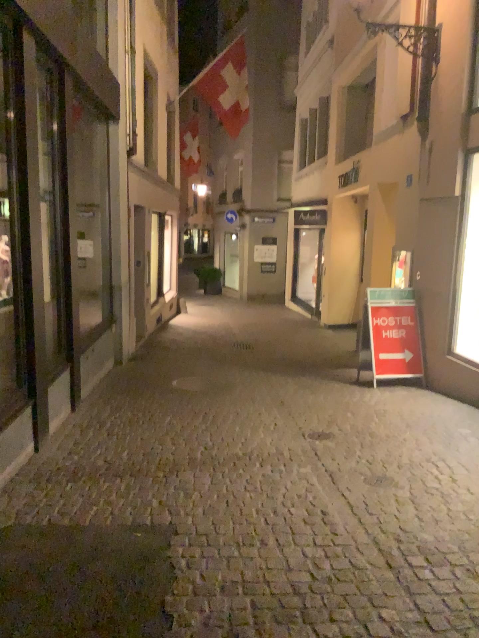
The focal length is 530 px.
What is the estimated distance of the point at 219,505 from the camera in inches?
126

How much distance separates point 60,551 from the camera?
2.65 meters

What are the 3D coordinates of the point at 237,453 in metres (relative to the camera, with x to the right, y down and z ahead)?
(-0.01, 1.09, 4.09)

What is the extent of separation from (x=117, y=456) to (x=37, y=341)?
1054 mm

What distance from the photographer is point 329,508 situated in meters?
3.24

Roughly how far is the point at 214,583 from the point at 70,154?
387 centimetres

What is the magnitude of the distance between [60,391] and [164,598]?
109 inches

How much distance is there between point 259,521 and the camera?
3.04 m

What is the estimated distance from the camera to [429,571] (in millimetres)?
2604

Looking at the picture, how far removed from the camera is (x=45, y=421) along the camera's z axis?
426cm

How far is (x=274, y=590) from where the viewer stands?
94.3 inches

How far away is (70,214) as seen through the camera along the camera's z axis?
486 centimetres

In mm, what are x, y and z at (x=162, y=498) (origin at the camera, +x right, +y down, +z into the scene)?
(-468, 1144, 3270)

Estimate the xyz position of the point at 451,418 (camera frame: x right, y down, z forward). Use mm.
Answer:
(1961, 983, 4910)

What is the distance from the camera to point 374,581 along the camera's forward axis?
8.23ft

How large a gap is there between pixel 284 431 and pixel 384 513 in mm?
1529

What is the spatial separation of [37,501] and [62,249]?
233 centimetres
